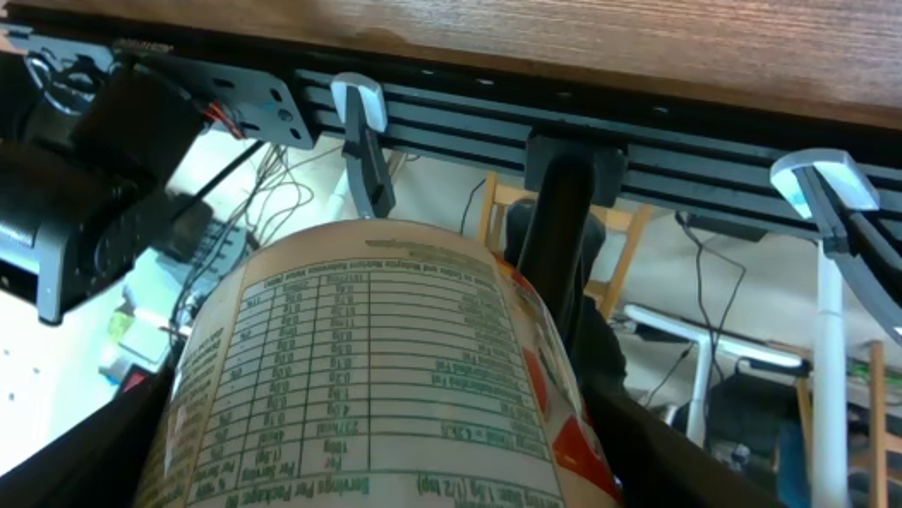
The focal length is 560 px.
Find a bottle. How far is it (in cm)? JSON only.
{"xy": [376, 362], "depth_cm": 7.0}
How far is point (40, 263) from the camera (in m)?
0.257
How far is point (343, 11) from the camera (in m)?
0.273
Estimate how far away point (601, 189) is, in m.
0.270
